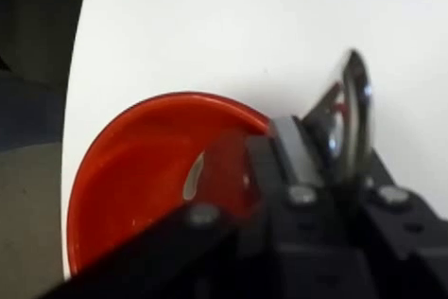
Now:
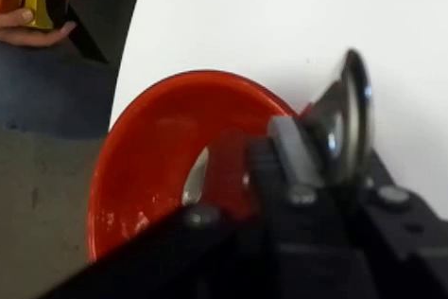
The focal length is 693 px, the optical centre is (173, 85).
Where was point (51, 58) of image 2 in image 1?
out of view
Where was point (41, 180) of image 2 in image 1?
out of view
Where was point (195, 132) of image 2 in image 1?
[164, 150]
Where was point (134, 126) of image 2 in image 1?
[104, 151]
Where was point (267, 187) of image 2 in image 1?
on the gripper
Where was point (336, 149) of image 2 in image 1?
on the gripper
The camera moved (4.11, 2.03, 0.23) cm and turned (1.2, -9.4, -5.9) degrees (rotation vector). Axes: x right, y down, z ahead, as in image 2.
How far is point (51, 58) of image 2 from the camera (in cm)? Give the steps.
Same point in image 1: out of view, so can't triangulate
Depth by eye ≈ 98.7 cm
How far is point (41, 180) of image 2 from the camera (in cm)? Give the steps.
Same point in image 1: out of view, so can't triangulate
Depth by eye ≈ 165.4 cm
